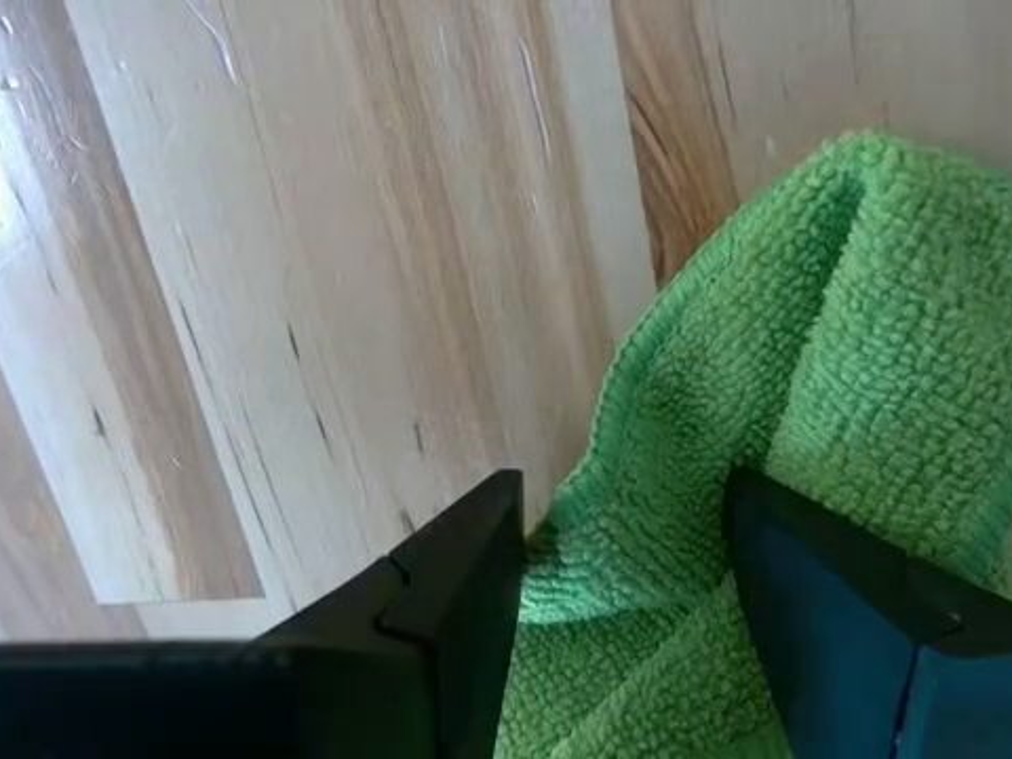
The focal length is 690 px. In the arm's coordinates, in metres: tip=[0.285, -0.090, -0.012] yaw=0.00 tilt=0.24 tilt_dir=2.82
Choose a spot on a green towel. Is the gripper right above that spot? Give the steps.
Green towel: pixel (848, 357)
Spot straight below the gripper: (637, 504)
Offset right in the picture ≈ 0.028 m
Offset up in the picture ≈ 0.027 m
Picture right, in the arm's axes = (cos(yaw), sin(yaw)) = (cos(0.00), sin(0.00)) = (1.000, 0.000)
Picture up, in the arm's axes = (-sin(yaw), cos(yaw)) = (0.000, 1.000)
Move = offset right * picture right + offset up * picture up = 0.028 * (1.000, 0.000) + 0.027 * (0.000, 1.000) = (0.028, 0.027) m
Goal = tip + move = (0.285, -0.090) + (0.028, 0.027) = (0.313, -0.063) m
Distance to move = sqrt(0.028^2 + 0.027^2) = 0.039 m
Lined up (within 0.02 m)? 0.039 >= 0.02, so no
